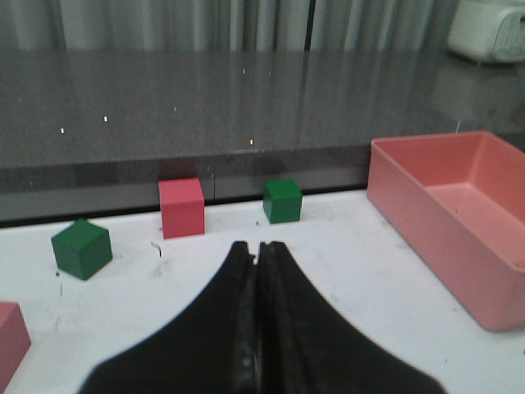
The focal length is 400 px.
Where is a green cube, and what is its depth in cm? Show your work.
Location: (80, 246)
Edges: (58, 265), (108, 232)
Span in the image = √((108 − 58)² + (265 − 232)²) = 60 px
Real span ≈ 7.2 cm
Distance = focal length × real span ÷ span in the image = 400 × 7.2 ÷ 60 = 48.0 cm
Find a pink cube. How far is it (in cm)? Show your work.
Location: (181, 194)
Edges: (180, 179), (185, 234)
Span in the image = √((185 − 180)² + (234 − 179)²) = 55 px
Real span ≈ 8.2 cm
Distance = focal length × real span ÷ span in the image = 400 × 8.2 ÷ 55 = 59.6 cm
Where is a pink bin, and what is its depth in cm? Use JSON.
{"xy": [449, 190], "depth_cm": 74.6}
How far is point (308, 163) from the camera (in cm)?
66.5
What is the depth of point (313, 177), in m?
0.69
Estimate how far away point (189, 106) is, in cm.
77.0
